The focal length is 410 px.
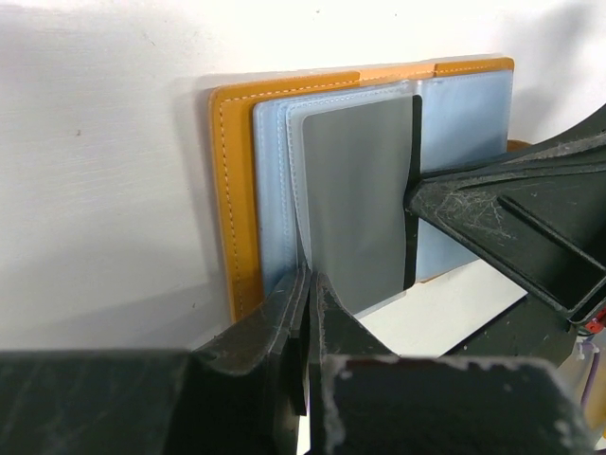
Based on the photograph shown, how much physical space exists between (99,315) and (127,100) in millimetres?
60

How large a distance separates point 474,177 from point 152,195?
11.4 cm

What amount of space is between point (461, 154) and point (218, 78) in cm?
11.8

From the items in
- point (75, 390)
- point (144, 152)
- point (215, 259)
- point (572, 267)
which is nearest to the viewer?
point (75, 390)

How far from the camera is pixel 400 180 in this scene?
0.165 meters

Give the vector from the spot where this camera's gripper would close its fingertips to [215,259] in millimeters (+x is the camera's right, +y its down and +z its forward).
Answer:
(-32, -8, -13)

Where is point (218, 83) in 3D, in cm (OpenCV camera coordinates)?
(-2.4, -4.1, 11.9)

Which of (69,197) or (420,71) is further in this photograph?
(420,71)

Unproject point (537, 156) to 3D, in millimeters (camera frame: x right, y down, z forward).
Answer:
(94, -28, 160)

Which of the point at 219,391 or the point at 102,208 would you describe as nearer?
the point at 219,391

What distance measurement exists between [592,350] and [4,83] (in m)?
0.604

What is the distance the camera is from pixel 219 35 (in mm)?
115

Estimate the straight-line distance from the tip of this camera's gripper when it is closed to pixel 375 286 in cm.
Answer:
4.1

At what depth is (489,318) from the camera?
0.931 feet

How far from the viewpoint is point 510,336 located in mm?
316

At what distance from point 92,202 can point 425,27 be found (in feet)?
0.446

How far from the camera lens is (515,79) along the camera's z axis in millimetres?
209

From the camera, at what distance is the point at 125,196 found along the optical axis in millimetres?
114

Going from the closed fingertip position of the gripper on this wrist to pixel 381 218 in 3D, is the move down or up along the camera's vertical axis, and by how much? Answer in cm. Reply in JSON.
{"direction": "up", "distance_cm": 2.2}

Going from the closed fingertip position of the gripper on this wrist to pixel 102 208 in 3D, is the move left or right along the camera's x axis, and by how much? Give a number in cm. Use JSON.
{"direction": "left", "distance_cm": 5.6}

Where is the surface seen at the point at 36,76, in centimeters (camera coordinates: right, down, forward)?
(-5.9, -3.4, 9.5)

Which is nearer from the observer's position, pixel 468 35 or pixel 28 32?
pixel 28 32

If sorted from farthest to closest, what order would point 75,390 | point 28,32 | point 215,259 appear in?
1. point 215,259
2. point 28,32
3. point 75,390

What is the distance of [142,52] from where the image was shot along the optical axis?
0.105 metres

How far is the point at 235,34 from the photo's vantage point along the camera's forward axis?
118 millimetres

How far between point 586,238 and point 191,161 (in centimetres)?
14.9

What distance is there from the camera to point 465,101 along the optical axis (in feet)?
0.576
